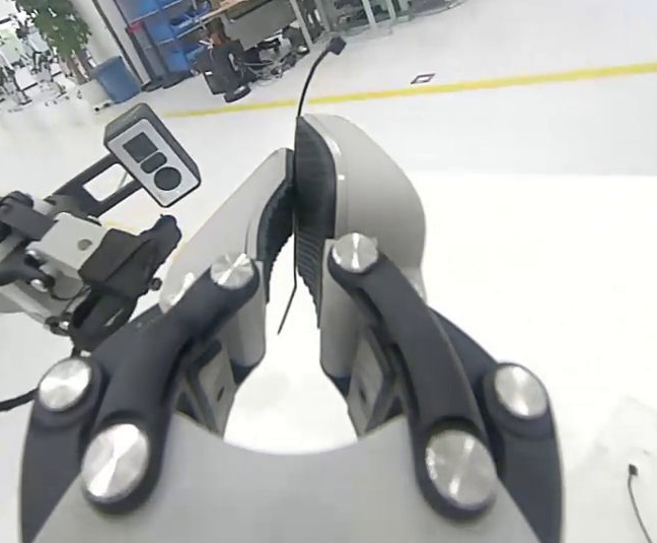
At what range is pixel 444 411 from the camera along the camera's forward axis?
71mm

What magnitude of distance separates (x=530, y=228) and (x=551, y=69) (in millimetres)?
2038

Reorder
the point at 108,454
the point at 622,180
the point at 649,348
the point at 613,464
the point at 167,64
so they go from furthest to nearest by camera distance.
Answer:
1. the point at 167,64
2. the point at 622,180
3. the point at 649,348
4. the point at 613,464
5. the point at 108,454

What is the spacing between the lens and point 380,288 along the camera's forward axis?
83 mm

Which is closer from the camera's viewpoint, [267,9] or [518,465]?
[518,465]

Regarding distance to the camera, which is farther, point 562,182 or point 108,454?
point 562,182

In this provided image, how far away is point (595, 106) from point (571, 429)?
72.08 inches

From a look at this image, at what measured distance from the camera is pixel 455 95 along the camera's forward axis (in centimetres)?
224.9

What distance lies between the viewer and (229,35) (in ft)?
11.634

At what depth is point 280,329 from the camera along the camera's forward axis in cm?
51.2

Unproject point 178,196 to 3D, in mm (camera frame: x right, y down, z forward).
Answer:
(-104, -53, 304)

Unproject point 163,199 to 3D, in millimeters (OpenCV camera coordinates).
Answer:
(-114, -51, 302)

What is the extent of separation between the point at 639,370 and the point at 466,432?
355mm

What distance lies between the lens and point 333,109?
106.67 inches

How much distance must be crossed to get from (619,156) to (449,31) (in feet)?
6.430

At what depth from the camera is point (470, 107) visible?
210.6 cm

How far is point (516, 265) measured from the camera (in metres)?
0.467

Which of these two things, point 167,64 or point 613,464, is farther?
point 167,64

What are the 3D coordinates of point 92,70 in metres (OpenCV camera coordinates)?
(-2.804, -2.336, 4.712)

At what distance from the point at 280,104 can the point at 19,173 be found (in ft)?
8.619

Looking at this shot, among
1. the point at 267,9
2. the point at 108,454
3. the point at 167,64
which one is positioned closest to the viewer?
the point at 108,454

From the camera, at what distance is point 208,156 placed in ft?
9.203

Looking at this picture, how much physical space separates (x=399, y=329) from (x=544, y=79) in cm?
239.2
